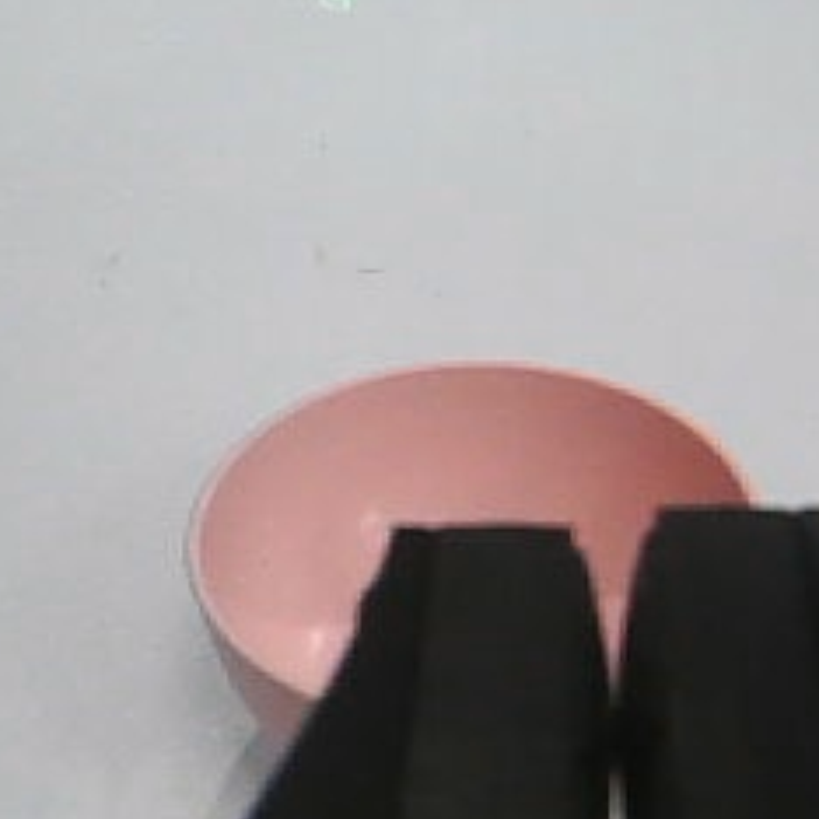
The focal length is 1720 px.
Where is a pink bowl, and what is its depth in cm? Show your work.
Position in the image: (435, 442)
Edges: (201, 594), (716, 448)
Size in the image = √((716 − 201)² + (594 − 448)²) = 535 px
True size ≈ 13.0 cm
Distance from the camera = focal length × true size ÷ size in the image = 1720 × 13.0 ÷ 535 = 41.8 cm
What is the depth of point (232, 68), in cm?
77.3
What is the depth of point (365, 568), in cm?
43.9
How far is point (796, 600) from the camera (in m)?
0.10
